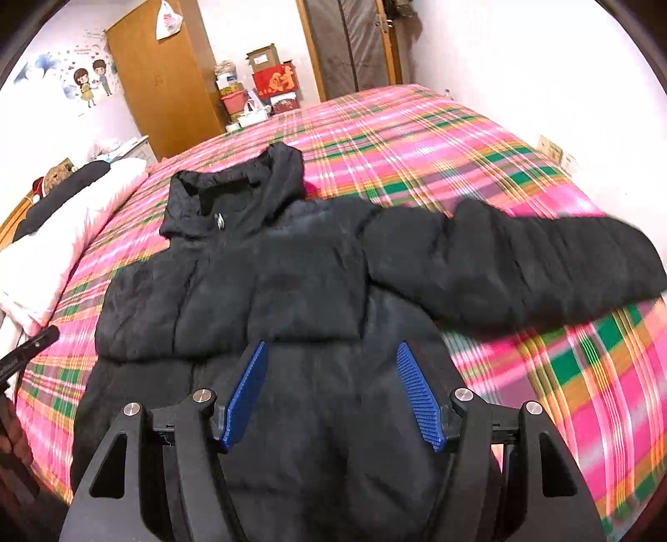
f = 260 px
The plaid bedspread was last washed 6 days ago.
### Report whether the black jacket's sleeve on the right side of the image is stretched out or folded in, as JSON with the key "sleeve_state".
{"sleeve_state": "stretched out"}

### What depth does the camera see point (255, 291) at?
242 mm

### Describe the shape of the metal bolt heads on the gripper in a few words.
Round, like small discs.

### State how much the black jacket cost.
I can't tell the jacket's price from the photo.

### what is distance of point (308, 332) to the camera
212 mm

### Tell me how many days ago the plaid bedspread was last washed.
The plaid bedspread was last washed 6 days ago.

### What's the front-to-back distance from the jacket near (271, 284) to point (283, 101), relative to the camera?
1793 mm

